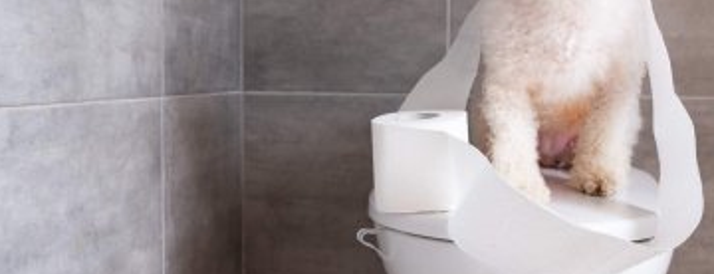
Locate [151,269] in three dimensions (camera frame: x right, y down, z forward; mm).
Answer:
(-295, 190, 1295)

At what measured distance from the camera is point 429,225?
3.67ft

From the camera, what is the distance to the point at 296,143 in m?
1.75

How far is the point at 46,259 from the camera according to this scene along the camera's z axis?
1.00 m

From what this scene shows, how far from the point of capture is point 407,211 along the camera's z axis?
1160mm

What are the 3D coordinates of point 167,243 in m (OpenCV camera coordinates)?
(-0.29, 0.16, 1.36)

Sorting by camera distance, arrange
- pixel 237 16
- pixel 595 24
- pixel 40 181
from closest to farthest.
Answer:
pixel 40 181 < pixel 595 24 < pixel 237 16

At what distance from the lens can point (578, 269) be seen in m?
1.03

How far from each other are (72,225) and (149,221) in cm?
23

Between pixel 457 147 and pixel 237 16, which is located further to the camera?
pixel 237 16

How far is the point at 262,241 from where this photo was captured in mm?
1772

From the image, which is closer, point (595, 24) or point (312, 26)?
point (595, 24)

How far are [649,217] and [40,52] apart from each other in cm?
74

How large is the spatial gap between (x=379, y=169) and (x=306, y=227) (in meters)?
0.63

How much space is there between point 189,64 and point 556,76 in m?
0.59

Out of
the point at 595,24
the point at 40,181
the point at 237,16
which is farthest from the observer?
the point at 237,16

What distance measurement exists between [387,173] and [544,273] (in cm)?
23

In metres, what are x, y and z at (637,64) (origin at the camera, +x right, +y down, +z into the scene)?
(0.39, -0.10, 1.24)

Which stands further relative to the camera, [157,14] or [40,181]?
[157,14]

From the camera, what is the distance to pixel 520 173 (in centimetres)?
116

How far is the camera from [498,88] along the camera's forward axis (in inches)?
48.0

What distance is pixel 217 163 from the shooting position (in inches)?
63.2

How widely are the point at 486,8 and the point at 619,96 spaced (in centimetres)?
22
